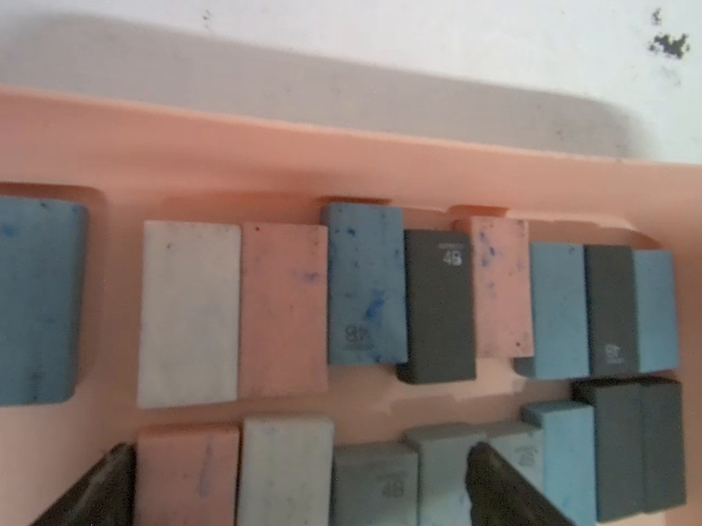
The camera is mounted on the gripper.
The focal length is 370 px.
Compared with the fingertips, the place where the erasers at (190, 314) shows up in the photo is higher.
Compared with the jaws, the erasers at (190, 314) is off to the left.
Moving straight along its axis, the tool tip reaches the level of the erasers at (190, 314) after 17 mm.
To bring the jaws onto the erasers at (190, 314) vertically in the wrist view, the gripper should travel 31 mm up.
